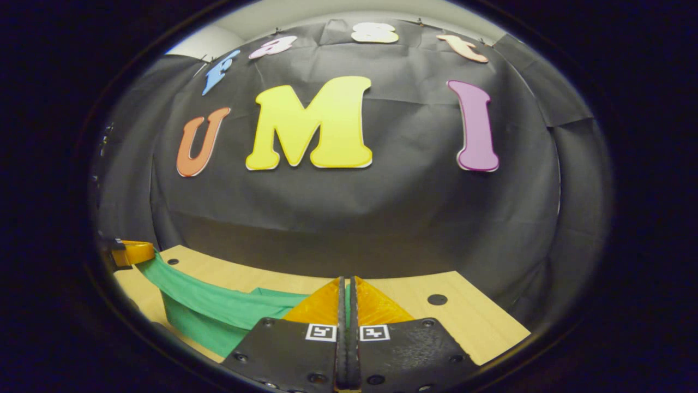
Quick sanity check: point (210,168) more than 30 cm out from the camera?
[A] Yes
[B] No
[A] Yes
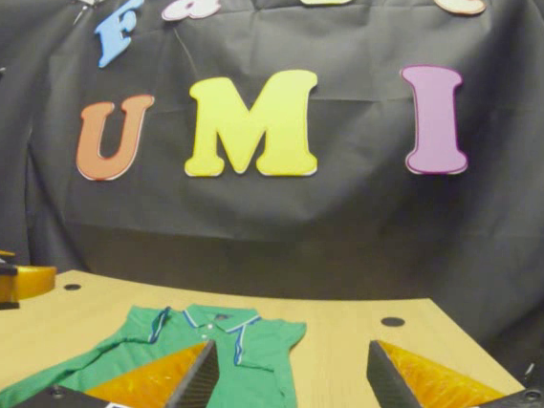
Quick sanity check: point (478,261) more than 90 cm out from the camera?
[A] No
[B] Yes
[A] No
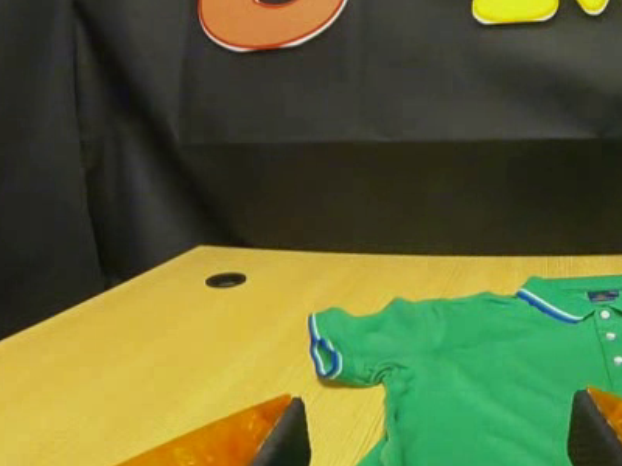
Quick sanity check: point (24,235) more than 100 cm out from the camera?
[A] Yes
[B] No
[B] No
